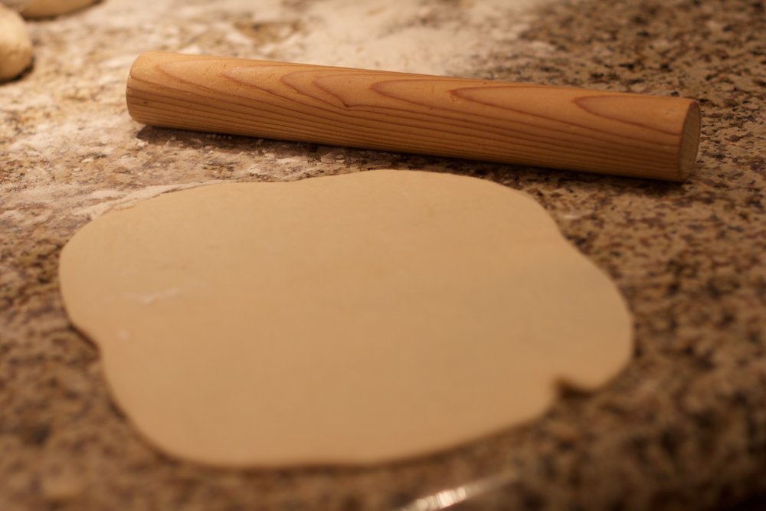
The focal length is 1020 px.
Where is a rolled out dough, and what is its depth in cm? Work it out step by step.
Position in the image: (340, 316)
Edge pixels: (72, 316), (627, 316)
Size in pixels = 627 − 72 = 555 px
Actual size ≈ 23.2 cm
Depth = focal length × actual size / size in pixels = 1020 × 23.2 / 555 = 42.6 cm
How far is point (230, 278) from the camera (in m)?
0.45
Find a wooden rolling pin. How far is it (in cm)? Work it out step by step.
Position in the image: (417, 113)
Edge pixels: (130, 86), (697, 139)
Size in pixels = √((697 − 130)² + (139 − 86)²) = 569 px
Actual size ≈ 29.4 cm
Depth = focal length × actual size / size in pixels = 1020 × 29.4 / 569 = 52.7 cm
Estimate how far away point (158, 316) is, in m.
0.43
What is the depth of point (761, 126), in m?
0.56
